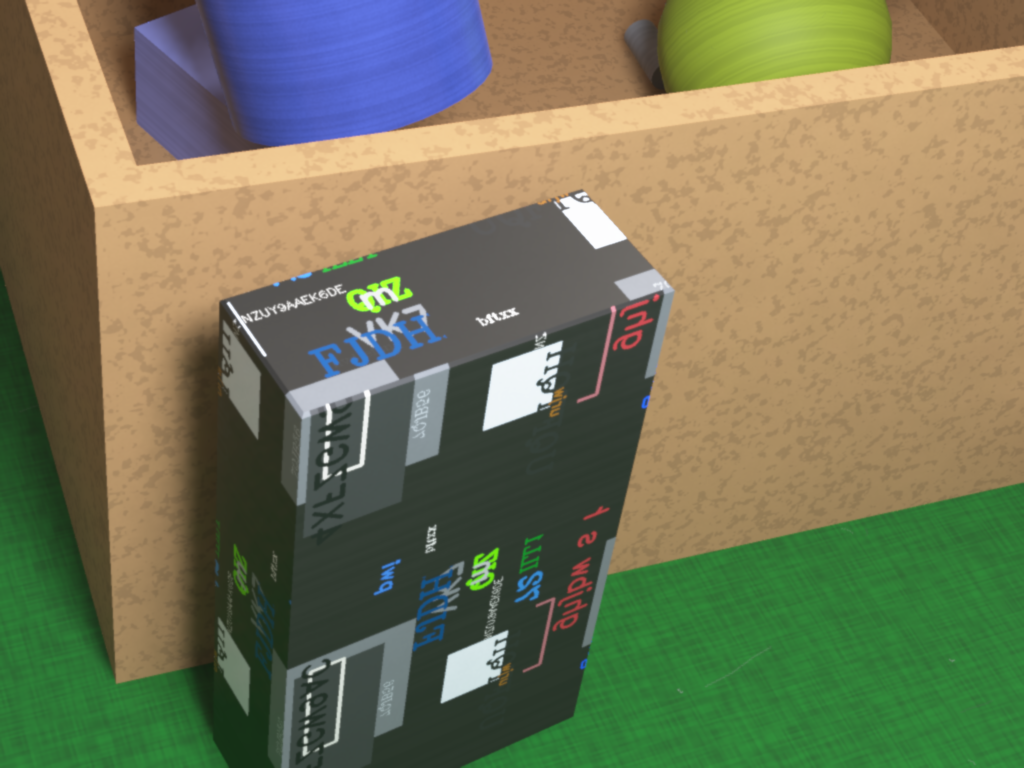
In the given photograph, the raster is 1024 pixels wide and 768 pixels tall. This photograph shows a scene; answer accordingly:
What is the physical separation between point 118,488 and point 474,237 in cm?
11.5

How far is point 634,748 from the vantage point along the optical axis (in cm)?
53.6

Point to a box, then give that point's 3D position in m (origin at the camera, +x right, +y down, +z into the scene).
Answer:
[426,488], at (-0.019, 0.023, 0.427)

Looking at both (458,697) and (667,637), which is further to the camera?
(667,637)

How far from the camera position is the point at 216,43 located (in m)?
0.597

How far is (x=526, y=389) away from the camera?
422 millimetres

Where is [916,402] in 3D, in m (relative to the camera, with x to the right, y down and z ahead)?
(0.119, 0.005, 0.573)

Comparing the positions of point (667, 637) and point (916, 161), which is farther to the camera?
point (667, 637)

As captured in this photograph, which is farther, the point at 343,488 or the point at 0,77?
the point at 0,77

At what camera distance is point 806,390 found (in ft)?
1.801

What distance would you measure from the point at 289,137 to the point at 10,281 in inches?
4.06

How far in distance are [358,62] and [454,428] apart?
196 millimetres

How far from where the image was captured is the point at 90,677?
0.532 metres

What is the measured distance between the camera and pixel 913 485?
60.4cm

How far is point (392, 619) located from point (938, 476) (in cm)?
22.2

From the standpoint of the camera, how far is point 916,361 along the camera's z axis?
55.8 cm

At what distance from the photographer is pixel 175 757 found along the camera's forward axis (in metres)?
0.517

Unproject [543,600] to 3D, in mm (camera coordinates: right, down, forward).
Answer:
(8, 54, 488)
